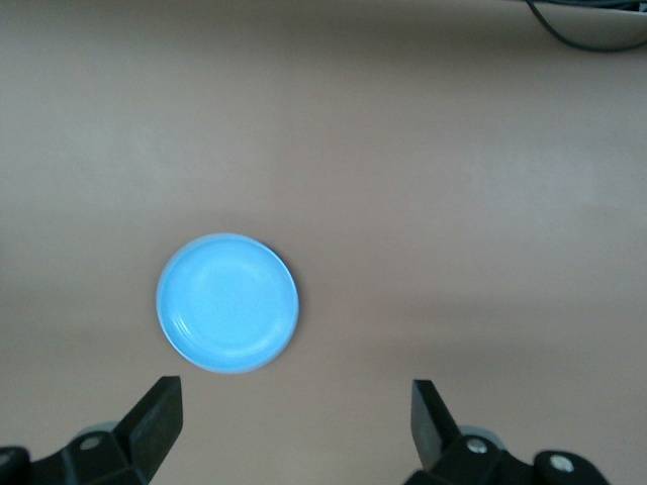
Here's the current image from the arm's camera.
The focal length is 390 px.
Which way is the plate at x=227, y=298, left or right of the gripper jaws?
left
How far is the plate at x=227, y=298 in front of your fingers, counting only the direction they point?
about 40.5 centimetres
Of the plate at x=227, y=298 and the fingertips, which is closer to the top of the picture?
the plate at x=227, y=298
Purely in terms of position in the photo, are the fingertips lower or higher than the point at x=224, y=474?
higher
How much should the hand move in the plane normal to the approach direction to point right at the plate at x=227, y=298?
left by 12.9 centimetres and down by 6.7 centimetres
